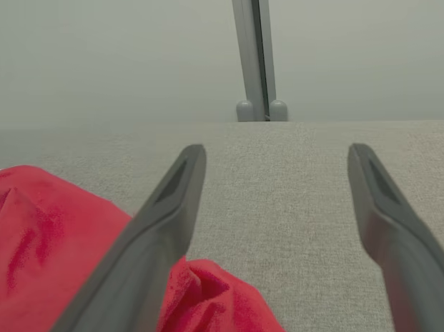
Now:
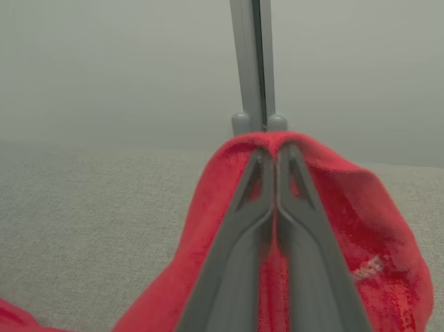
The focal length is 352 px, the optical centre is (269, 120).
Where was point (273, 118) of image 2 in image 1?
[274, 103]
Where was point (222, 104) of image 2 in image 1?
[224, 94]
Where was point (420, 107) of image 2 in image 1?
[406, 85]
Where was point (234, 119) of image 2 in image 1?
[239, 107]
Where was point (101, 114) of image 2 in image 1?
[112, 113]
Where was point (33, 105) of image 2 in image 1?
[46, 109]
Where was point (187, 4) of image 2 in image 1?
[193, 4]
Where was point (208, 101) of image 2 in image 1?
[213, 94]
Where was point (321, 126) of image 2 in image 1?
[318, 110]
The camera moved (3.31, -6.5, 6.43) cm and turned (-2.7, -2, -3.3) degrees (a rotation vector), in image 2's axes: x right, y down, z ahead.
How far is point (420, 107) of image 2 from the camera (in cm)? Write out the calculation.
Match in image 1: (406, 85)
Lens distortion: small
Corrected for the turn = (406, 85) rotated by (2.7, 2, 3.3) degrees = (423, 76)
Parallax in y = 76 - 107 = -31 px
Pixels from centre = 76 - 120 = -44 px
Depth = (focal length · move down - pixels from centre · move ahead) / parallax = (352 · (-6.5) - (-44) · 6.43) / (-31) = (-2288 - (-282.92)) / (-31) = -2005.08 / (-31) = 64.7 cm
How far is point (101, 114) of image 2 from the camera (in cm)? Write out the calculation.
Match in image 1: (112, 113)
Lens distortion: small
Corrected for the turn = (112, 113) rotated by (2.7, 2, 3.3) degrees = (127, 88)
Parallax in x = 127 - 101 = 26 px
Pixels from centre = 127 - 269 = -142 px
Depth = (focal length · move right - pixels from centre · move ahead) / parallax = (352 · 3.31 - (-142) · 6.43) / 26 = (1165.12 - (-913.06)) / 26 = 2078.18 / 26 = 79.9 cm
